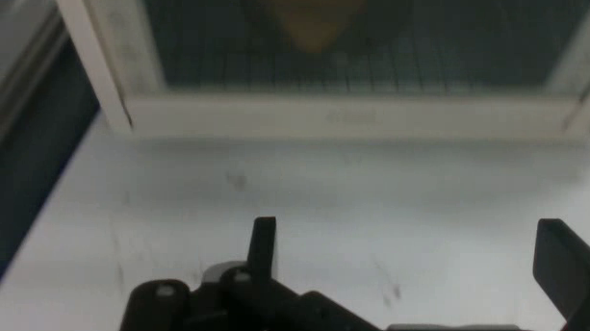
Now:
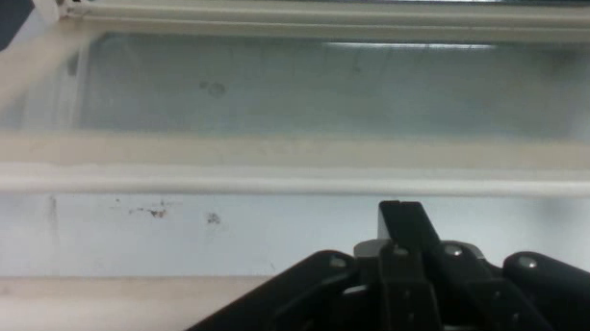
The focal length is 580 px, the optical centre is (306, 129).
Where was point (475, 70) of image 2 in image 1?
[435, 155]
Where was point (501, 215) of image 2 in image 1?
[452, 267]
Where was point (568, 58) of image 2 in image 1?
[505, 144]
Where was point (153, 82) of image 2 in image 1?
[193, 168]
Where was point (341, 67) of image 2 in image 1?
[333, 154]
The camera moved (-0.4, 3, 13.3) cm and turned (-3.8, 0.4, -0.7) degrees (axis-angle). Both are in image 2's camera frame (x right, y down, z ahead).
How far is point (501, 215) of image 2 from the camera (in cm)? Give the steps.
Match in image 1: (452, 267)
Lens distortion: small
Corrected for the turn = (452, 267) rotated by (3.8, -0.4, 0.7) degrees = (444, 228)
Disparity in x = 444 − 501 = -57 px
Pixels from centre = 444 − 306 = 138 px
Depth = (focal length × move right − pixels from centre × move ahead) / disparity = (580 × (-0.4) − 138 × 13.3) / (-57) = (-232 − 1835.4) / (-57) = -2067.4 / (-57) = 36.3 cm
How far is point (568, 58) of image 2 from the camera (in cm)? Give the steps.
Match in image 1: (505, 144)
Lens distortion: small
Corrected for the turn = (505, 144) rotated by (3.8, -0.4, 0.7) degrees = (501, 108)
Disparity in x = 501 − 568 = -67 px
Pixels from centre = 501 − 306 = 195 px
Depth = (focal length × move right − pixels from centre × move ahead) / disparity = (580 × (-0.4) − 195 × 13.3) / (-67) = (-232 − 2593.5) / (-67) = -2825.5 / (-67) = 42.2 cm
